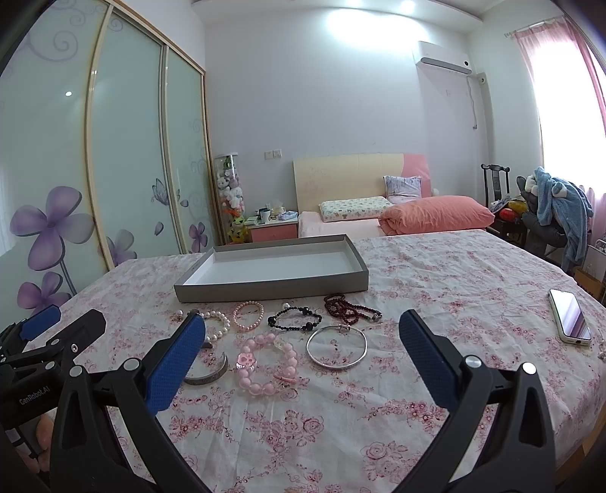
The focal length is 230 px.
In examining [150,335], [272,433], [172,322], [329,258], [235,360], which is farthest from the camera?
[329,258]

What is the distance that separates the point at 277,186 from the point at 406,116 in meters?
1.665

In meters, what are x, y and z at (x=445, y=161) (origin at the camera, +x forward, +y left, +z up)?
(2.270, -1.697, 1.002)

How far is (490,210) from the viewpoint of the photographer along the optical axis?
1.772 metres

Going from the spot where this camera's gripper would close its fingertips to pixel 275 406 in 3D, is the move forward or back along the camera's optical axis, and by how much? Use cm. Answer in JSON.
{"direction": "forward", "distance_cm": 4.6}

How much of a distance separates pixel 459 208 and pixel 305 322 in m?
1.350

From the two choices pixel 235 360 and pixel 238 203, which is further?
pixel 238 203

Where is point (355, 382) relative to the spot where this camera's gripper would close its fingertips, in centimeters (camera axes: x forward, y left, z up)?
(6.4, -4.9, -9.4)

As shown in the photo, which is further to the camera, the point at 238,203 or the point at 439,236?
the point at 238,203

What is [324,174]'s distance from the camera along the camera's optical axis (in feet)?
7.467

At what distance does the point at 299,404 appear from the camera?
0.176 metres

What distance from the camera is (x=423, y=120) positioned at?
2.128 metres

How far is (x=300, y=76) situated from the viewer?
2001 millimetres

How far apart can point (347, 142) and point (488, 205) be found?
171.1 centimetres

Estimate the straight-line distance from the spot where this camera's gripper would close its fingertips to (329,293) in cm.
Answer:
23.0

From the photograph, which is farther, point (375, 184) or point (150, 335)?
point (375, 184)

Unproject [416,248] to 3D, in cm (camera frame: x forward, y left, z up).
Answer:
(49.4, -26.3, -0.6)

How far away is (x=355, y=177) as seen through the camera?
2.276 meters

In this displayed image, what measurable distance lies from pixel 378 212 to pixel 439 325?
71.17 inches

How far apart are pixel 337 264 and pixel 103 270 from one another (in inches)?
42.03

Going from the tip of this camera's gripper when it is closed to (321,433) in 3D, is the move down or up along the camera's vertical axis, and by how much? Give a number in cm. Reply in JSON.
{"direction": "down", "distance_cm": 11.5}

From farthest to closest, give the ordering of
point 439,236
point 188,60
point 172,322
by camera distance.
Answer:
1. point 188,60
2. point 439,236
3. point 172,322

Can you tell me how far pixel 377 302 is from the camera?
32.0 cm

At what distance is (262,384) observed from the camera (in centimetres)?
20.0

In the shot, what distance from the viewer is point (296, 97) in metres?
2.084

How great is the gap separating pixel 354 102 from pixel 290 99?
2.200ft

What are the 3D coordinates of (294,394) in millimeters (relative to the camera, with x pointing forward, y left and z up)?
(188, 8, -139)
